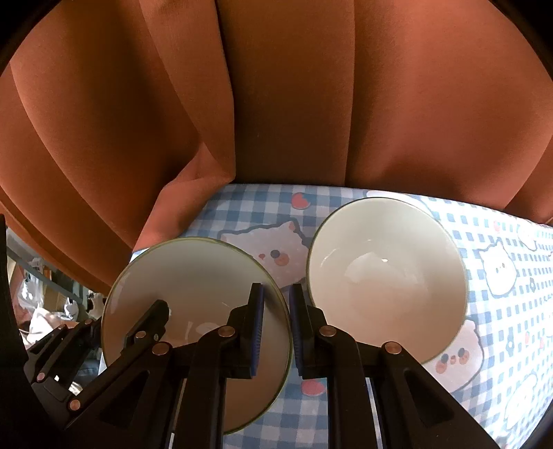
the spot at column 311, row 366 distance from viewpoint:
0.065 meters
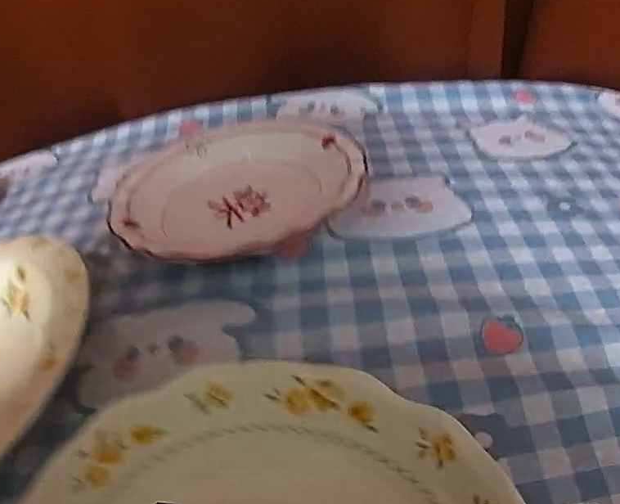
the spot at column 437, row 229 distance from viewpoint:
0.328 meters
